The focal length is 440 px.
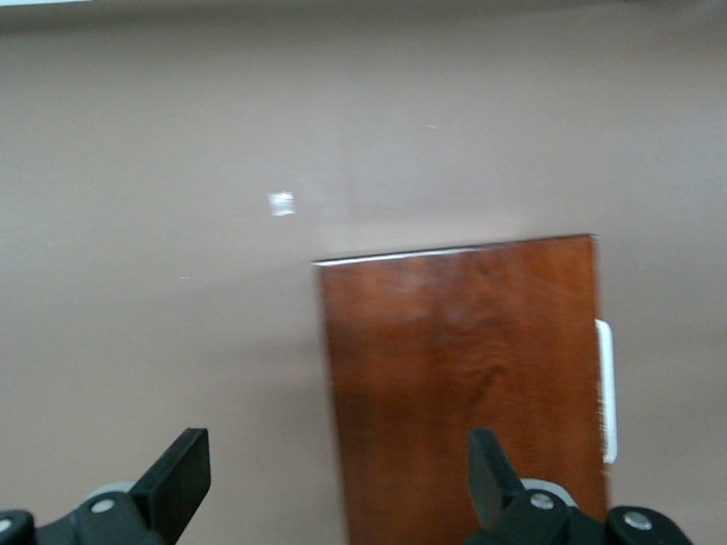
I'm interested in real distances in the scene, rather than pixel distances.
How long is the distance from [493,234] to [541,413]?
10.70 inches

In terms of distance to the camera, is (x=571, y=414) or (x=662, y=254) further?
(x=662, y=254)

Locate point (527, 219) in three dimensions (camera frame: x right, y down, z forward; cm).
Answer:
(22.2, -8.0, 60.7)

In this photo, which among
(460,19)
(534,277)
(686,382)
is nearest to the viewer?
(534,277)

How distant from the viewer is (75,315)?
0.600m

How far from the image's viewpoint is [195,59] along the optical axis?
577 millimetres

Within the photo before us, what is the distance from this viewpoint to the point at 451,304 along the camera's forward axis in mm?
400

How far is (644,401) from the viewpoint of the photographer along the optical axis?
24.87 inches

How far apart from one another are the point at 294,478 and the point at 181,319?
0.276 m

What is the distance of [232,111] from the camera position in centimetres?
58.4

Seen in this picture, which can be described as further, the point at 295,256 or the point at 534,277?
the point at 295,256

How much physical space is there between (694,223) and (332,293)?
1.788ft

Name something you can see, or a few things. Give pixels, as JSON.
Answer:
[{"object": "handle", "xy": [607, 392]}]

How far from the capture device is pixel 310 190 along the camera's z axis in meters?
0.595

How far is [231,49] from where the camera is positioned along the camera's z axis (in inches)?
22.72

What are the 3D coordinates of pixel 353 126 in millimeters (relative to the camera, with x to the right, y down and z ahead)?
(-18, -203, 590)

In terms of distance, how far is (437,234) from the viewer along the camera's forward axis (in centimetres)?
60.5

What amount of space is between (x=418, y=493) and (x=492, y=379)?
128 mm
